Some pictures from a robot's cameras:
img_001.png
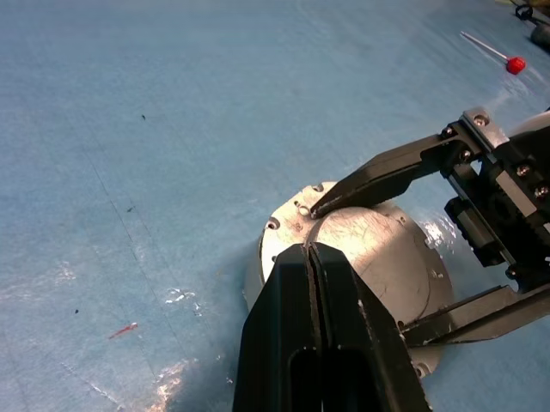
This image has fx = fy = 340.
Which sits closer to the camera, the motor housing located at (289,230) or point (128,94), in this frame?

motor housing located at (289,230)

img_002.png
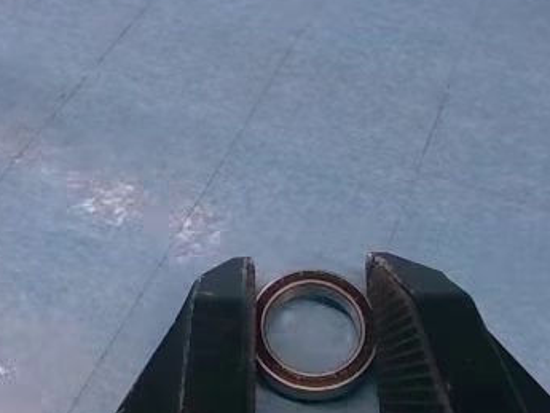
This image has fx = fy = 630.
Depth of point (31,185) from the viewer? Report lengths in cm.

13.1

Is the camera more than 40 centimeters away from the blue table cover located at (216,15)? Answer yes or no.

no

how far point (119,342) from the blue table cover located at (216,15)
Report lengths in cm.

9.6

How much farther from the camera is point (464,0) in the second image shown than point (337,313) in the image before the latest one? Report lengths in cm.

11.1

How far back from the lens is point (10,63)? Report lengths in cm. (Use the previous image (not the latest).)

20.6

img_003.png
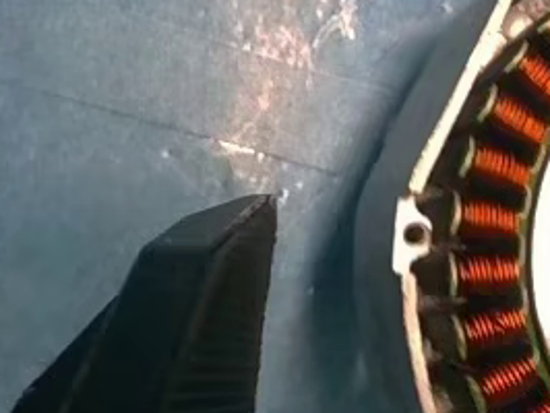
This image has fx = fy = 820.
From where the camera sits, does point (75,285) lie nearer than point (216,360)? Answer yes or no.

no

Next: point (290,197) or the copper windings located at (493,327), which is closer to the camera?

copper windings located at (493,327)

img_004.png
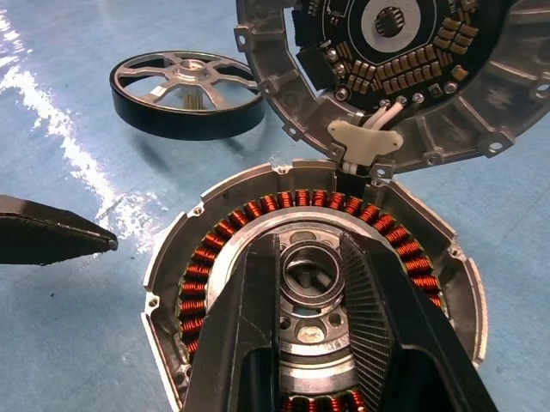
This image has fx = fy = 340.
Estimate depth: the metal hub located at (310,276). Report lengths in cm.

10.7

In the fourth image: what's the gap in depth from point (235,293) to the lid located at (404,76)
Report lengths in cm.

3.0

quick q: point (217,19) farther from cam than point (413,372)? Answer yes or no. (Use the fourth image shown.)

yes

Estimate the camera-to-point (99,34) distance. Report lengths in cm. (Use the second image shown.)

16.3

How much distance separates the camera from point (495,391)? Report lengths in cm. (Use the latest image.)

11.2

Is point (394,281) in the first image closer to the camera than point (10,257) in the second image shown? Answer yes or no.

no

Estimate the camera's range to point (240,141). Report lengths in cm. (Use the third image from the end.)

14.1

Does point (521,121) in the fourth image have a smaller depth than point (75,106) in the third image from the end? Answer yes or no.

yes

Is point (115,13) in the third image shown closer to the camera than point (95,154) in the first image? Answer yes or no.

yes

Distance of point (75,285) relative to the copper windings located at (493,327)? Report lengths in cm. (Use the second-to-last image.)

5.8

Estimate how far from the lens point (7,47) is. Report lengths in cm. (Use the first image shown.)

21.2

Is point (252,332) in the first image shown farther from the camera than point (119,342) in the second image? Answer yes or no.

no

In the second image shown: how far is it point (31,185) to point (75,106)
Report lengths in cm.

2.5

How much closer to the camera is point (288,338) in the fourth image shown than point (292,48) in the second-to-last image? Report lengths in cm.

3.7

